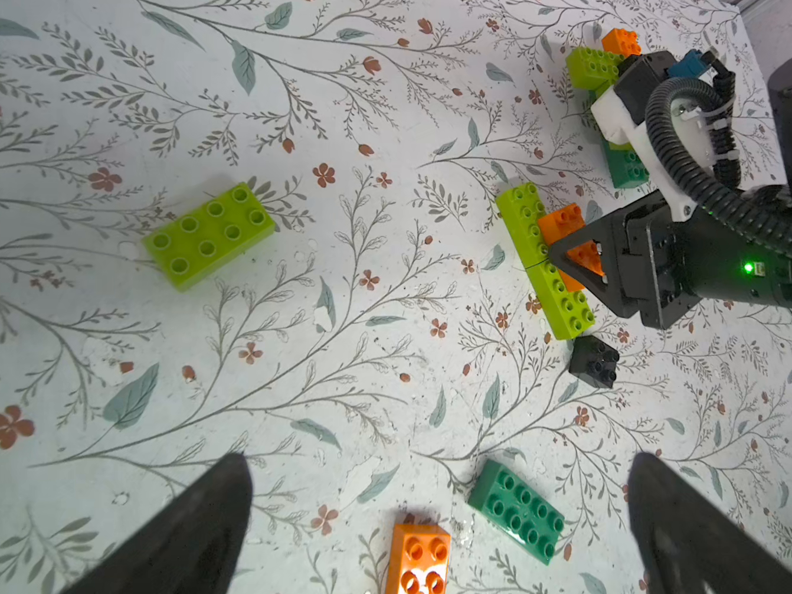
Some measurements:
> Quick sanity check: is the lime green lego brick at (191,248) closer than 8 centimetres to the end effector tips?
No
> The orange lego brick at (415,578) sideways from the fingers: how far in centimetres?
Left by 1.7 centimetres
> Looking at this wrist-camera photo, should the end effector go up or down to be pointed right at the orange lego brick at (415,578)?
Down
> How far must you still advance to be level with the orange lego brick at (415,578) in centimetres?
6.2 centimetres
